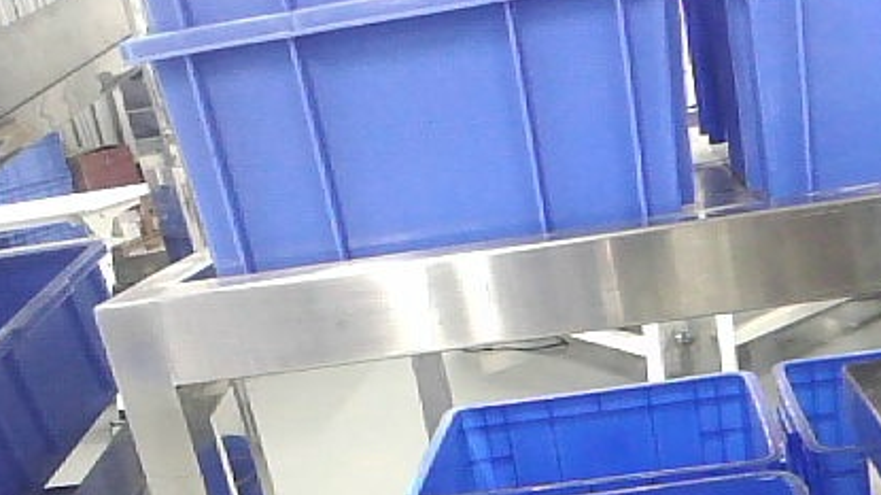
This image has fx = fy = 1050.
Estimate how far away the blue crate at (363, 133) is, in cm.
66.2
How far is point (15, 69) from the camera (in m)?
1.008
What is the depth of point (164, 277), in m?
0.720
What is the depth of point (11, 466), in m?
1.057
